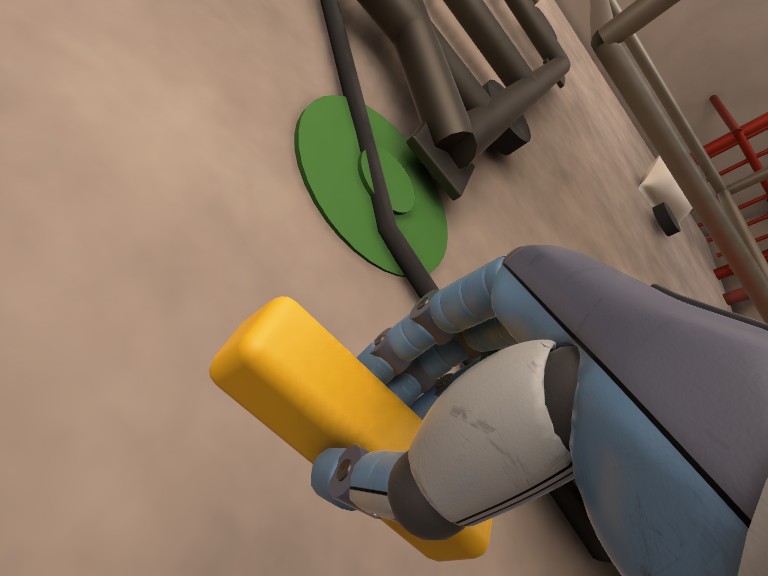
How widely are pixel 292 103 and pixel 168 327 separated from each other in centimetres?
27.7

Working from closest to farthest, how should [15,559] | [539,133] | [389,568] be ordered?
[15,559] → [389,568] → [539,133]

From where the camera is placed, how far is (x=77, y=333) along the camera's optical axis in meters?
0.246

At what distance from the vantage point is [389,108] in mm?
601

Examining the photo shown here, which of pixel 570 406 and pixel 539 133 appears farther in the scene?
pixel 539 133

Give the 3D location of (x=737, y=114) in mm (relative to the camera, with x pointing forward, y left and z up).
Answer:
(2359, -1804, 885)

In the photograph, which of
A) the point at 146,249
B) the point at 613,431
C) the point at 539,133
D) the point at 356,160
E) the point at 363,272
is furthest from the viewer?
the point at 539,133

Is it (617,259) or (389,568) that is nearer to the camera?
(389,568)

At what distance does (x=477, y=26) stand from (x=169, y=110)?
70.2 cm

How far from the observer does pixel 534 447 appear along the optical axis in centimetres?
7.5

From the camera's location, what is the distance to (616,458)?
62 mm

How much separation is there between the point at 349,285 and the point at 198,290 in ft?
0.457

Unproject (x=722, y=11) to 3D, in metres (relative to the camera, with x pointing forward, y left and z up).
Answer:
(2.147, -1.572, 1.284)

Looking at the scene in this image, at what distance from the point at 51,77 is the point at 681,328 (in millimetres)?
369

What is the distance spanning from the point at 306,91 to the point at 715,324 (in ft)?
1.599

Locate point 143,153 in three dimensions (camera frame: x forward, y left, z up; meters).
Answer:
(0.319, 0.166, 0.093)

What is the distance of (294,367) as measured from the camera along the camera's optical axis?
5.13 inches

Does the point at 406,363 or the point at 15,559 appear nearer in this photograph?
the point at 406,363

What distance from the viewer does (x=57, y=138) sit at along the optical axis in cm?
28.1

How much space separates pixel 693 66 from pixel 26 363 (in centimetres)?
292.6

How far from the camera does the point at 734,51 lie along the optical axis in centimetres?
221.7

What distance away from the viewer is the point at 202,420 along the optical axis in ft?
0.896

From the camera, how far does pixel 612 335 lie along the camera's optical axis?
0.072 m
